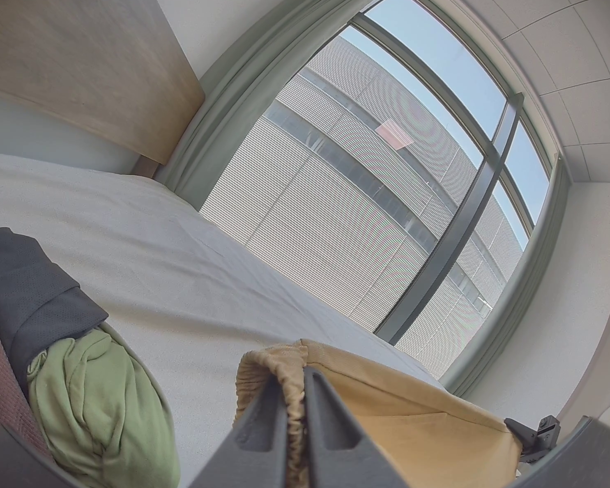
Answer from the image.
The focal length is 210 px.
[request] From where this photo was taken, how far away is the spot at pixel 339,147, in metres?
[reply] 1.148 m.
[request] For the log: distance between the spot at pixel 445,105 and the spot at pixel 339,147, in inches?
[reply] 38.4 in.
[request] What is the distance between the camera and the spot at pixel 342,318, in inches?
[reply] 39.6 in.
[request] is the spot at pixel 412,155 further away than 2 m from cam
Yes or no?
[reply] No.
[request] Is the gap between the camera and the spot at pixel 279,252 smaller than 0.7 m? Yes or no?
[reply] No.
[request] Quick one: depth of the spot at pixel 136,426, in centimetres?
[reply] 7.8 cm.
